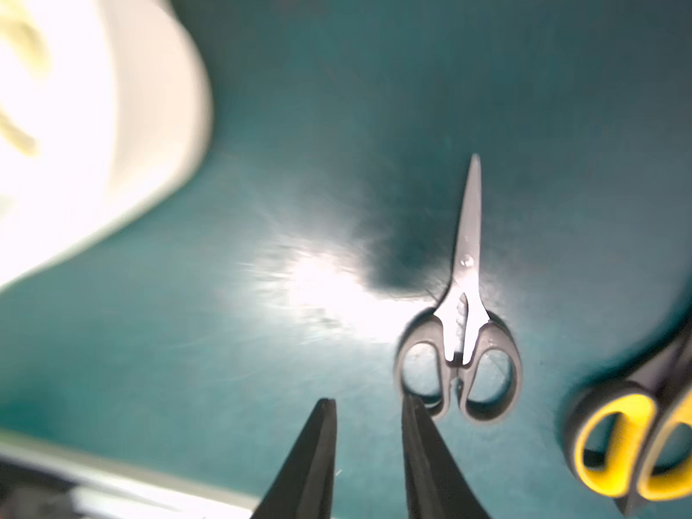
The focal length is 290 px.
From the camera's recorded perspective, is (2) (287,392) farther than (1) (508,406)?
Yes

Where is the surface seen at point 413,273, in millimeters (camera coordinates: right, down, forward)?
(32, 6, 136)

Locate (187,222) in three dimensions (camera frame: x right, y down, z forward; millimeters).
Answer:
(-78, -17, 146)

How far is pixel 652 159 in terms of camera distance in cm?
10.9

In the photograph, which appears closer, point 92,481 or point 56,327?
point 56,327

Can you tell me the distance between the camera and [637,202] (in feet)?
0.37

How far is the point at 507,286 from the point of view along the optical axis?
130 millimetres

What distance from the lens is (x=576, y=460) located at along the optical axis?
139 millimetres

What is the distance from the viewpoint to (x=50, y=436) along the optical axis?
20.2 centimetres

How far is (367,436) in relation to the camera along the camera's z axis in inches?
6.45

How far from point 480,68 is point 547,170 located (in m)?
0.05

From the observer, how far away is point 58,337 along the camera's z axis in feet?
0.58

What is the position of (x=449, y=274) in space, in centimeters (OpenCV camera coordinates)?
(4.8, 0.6, 13.4)

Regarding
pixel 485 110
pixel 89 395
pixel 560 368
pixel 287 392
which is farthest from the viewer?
pixel 89 395

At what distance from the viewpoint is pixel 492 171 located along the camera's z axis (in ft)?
0.39

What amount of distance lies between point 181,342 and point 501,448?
0.598ft

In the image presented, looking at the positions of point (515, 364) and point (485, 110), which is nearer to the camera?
point (485, 110)

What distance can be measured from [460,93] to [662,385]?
14.9 centimetres

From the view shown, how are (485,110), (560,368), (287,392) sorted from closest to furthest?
(485,110) < (560,368) < (287,392)

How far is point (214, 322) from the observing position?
15.9cm

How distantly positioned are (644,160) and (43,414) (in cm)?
35.3

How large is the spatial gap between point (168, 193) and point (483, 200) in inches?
5.74

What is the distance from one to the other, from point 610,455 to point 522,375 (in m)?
0.06
